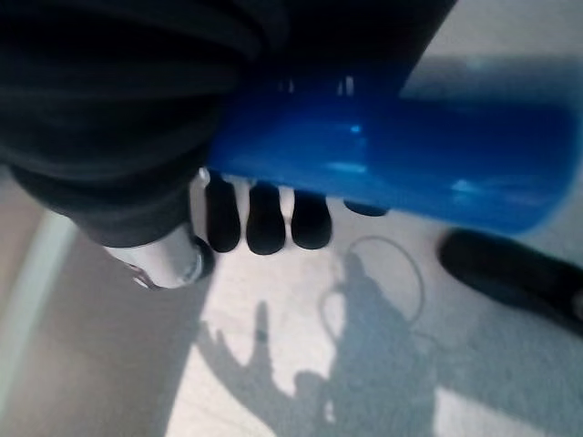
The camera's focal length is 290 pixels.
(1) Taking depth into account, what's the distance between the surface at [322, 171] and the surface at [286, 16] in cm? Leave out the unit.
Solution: 4.0
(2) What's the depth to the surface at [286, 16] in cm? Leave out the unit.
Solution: 7.2
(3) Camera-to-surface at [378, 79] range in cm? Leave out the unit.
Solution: 7.6
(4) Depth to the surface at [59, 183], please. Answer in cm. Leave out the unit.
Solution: 6.1
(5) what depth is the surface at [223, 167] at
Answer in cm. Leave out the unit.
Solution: 9.3
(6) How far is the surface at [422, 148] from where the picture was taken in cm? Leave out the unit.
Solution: 6.3
